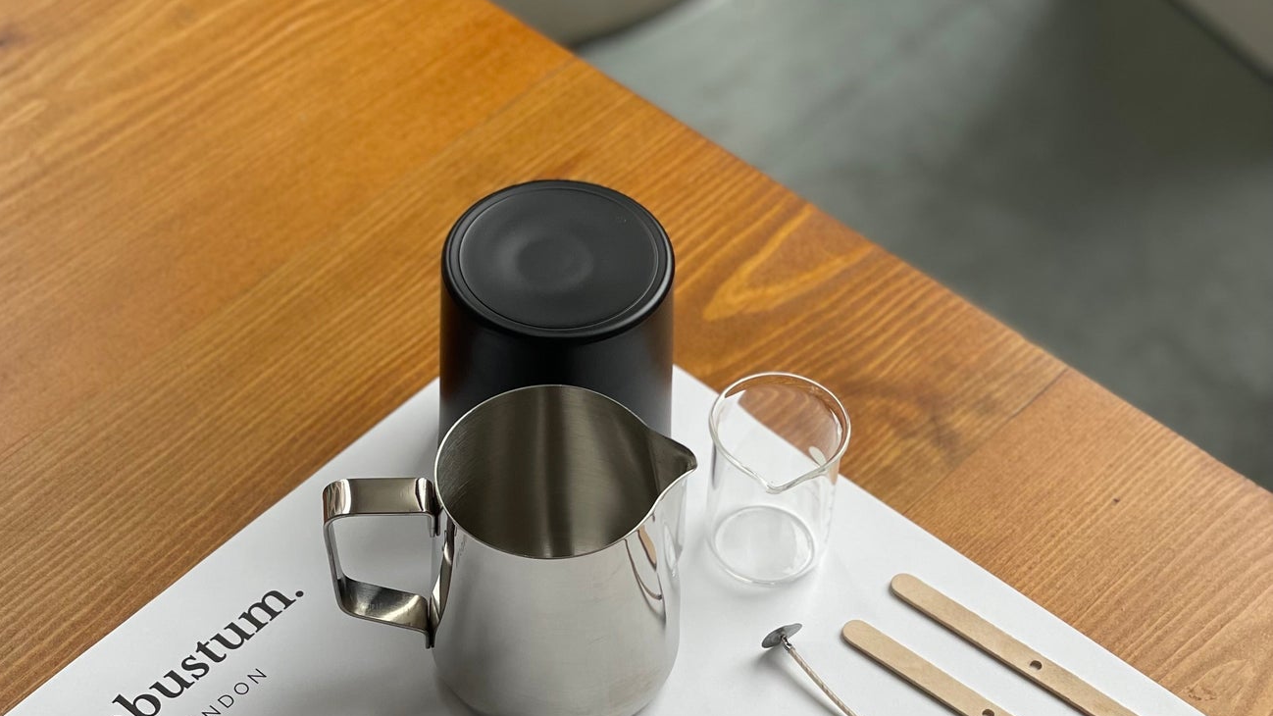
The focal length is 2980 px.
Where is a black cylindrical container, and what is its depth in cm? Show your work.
Pixel: (557, 298)
Opposite edges: (442, 283), (671, 314)
Size in the image = √((671 - 442)² + (314 - 283)²) = 231 px
Actual size ≈ 7.4 cm
Distance from the camera = focal length × actual size / size in the image = 2980 × 7.4 / 231 = 95.5 cm
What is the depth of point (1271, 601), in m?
1.01
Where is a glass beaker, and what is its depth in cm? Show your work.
Pixel: (773, 475)
Opposite edges: (759, 584), (786, 373)
Size in the image = √((786 - 759)² + (584 - 373)²) = 213 px
Actual size ≈ 7.4 cm
Distance from the camera = focal length × actual size / size in the image = 2980 × 7.4 / 213 = 103.5 cm
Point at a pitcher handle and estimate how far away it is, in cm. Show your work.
Pixel: (380, 504)
Opposite edges: (372, 477), (389, 626)
Size in the image = √((389 - 372)² + (626 - 477)²) = 150 px
Actual size ≈ 4.7 cm
Distance from the camera = focal length × actual size / size in the image = 2980 × 4.7 / 150 = 93.4 cm
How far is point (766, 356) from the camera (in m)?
1.08
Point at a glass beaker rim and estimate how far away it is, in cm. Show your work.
Pixel: (809, 391)
Opposite edges: (708, 416), (848, 438)
Size in the image = √((848 - 708)² + (438 - 416)²) = 142 px
Actual size ≈ 5.0 cm
Distance from the camera = focal length × actual size / size in the image = 2980 × 5.0 / 142 = 104.9 cm
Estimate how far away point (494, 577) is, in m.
0.91
